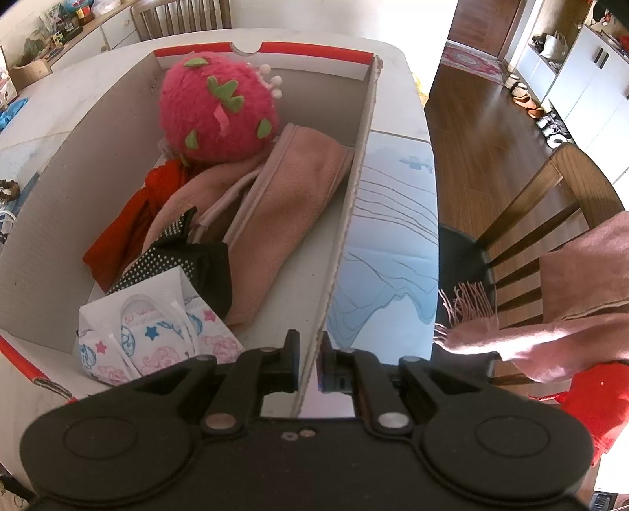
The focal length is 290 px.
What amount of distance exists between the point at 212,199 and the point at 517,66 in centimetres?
345.9

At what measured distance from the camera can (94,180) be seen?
18.5cm

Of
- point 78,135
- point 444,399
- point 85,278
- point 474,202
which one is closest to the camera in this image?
point 444,399

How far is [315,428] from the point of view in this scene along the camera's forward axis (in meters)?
0.054

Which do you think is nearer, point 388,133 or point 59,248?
point 59,248

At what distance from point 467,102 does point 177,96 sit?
2191 mm

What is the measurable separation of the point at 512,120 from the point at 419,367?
2.453 m

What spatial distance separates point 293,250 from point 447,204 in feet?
4.037

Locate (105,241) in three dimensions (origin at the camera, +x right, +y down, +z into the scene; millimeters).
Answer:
(-162, -20, 188)

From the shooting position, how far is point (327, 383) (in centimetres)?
9.7

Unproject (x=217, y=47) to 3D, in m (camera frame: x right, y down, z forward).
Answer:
(-0.080, -0.186, 0.189)

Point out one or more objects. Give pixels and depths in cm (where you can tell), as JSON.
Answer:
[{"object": "white printed packet", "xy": [149, 334]}, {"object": "pink fringed scarf", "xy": [570, 283]}, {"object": "pink plush fruit", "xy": [216, 114], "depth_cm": 16.3}, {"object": "pink cloth", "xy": [283, 204], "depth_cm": 20.5}, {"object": "red cloth", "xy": [126, 232], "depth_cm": 19.6}, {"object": "cardboard box", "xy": [354, 204]}]

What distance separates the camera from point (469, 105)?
1.644m

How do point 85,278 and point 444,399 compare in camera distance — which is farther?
point 85,278

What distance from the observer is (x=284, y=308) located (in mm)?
206

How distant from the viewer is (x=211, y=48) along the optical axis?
190 millimetres

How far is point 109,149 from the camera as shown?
193 mm

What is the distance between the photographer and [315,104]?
0.746 feet
